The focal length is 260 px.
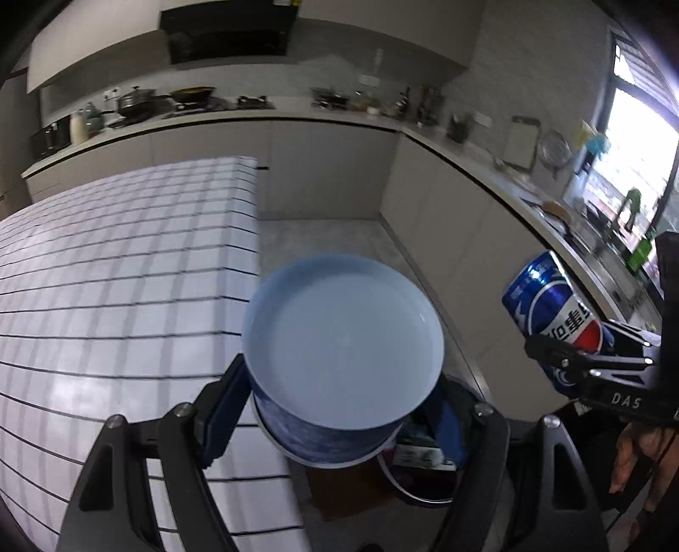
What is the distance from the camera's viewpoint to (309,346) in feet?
0.28

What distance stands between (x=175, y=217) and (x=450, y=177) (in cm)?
128.1

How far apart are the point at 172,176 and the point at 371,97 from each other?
1.86 m

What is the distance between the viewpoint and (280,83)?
4.730ft

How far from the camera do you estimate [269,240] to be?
5.360 ft

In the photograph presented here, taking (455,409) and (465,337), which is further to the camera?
(465,337)

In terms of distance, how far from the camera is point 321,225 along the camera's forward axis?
184.5 cm

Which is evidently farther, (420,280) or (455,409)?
(420,280)

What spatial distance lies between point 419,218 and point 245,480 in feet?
5.17

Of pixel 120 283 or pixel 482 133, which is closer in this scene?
pixel 120 283

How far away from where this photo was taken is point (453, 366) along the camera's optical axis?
1187 mm

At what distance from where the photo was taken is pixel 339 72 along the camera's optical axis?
4.778 feet

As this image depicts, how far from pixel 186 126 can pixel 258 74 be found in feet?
2.40

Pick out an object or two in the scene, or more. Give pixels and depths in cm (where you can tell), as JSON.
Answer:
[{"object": "cluttered kitchen counter", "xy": [296, 113], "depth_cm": 125.9}, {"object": "table", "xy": [105, 276]}, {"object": "dark bin", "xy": [428, 475], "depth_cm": 38.5}, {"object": "blue paper cup", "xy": [343, 353], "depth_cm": 8.6}]

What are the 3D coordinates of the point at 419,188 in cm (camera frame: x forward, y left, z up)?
(141.7, -53.2, 61.7)

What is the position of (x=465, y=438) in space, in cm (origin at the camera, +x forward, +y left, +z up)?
(6.3, -4.1, -4.6)

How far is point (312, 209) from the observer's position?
1.80 metres

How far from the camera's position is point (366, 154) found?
61.13 inches
